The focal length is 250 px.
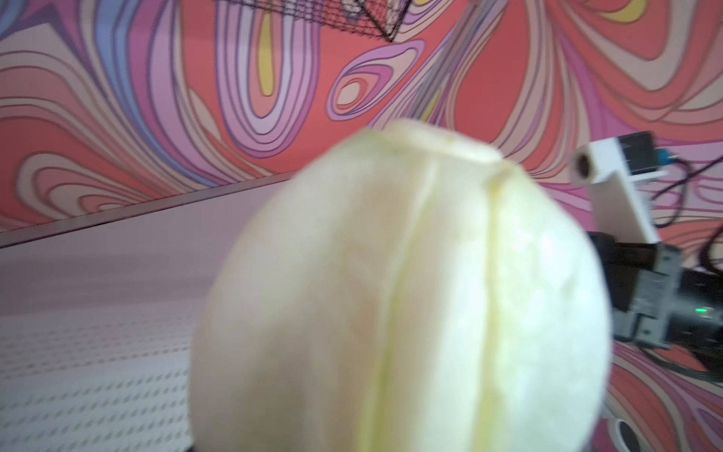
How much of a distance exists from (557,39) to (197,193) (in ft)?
2.554

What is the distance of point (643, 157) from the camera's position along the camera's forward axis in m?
0.193

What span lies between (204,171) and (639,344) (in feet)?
2.043

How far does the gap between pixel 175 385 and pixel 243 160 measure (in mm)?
383

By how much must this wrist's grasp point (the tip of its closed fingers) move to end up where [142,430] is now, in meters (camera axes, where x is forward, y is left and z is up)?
(0.206, 0.263, -0.181)

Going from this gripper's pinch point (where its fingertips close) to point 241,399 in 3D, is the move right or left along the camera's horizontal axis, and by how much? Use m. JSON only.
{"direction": "left", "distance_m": 0.027}

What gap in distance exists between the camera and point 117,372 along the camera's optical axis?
31.6 centimetres

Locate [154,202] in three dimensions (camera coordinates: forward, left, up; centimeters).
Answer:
(46.8, 38.9, 3.3)

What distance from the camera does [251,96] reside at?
0.450 metres

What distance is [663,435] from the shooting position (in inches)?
21.65

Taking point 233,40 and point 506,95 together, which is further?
point 506,95

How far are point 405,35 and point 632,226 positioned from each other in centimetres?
54.0

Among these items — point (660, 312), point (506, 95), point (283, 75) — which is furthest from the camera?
point (506, 95)

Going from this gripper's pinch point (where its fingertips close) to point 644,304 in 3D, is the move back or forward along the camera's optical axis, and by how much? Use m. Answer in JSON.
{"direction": "forward", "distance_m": 0.073}

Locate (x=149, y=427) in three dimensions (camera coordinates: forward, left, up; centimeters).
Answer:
(30.3, 25.8, -23.1)

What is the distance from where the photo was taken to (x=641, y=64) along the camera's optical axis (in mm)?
431

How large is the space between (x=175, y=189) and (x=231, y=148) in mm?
129

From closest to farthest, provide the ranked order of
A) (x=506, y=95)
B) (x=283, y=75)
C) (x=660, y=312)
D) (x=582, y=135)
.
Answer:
(x=660, y=312) → (x=283, y=75) → (x=582, y=135) → (x=506, y=95)

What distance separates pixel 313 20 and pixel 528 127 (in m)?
0.502

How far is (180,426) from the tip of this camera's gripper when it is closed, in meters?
0.368

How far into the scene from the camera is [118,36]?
0.988ft

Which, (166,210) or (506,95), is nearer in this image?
(166,210)

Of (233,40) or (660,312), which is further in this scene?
(233,40)

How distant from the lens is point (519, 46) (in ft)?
1.804

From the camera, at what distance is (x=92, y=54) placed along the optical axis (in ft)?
0.979

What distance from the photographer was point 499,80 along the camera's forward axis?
23.54 inches

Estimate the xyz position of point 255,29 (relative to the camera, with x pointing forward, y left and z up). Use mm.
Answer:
(379, 164, 271)
